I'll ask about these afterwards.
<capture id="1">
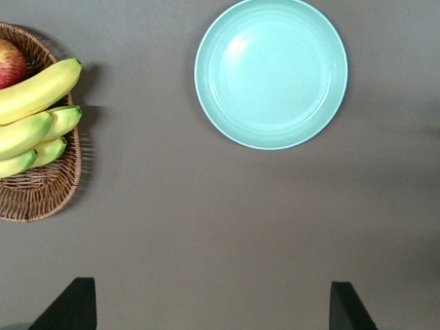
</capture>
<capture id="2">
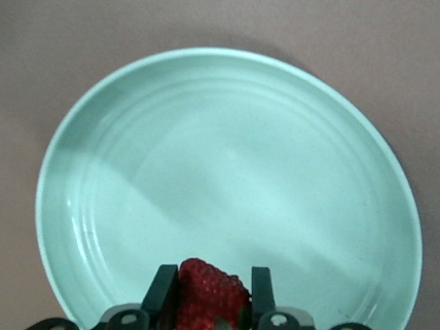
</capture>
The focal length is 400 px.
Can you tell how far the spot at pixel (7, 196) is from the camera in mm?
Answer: 256 millimeters.
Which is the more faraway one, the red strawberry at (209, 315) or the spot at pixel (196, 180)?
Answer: The spot at pixel (196, 180).
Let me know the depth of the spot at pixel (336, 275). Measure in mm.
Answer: 208 millimeters.
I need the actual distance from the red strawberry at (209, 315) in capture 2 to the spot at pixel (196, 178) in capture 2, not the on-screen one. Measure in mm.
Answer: 91 millimeters.
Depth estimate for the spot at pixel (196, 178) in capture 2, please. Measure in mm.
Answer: 217 millimeters.
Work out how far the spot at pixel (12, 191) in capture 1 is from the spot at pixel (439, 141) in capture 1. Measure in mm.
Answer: 622 millimeters.
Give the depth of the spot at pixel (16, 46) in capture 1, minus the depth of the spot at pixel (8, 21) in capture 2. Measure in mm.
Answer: 304 millimeters.
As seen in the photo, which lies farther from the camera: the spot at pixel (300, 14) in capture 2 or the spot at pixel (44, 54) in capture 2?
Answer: The spot at pixel (44, 54) in capture 2.
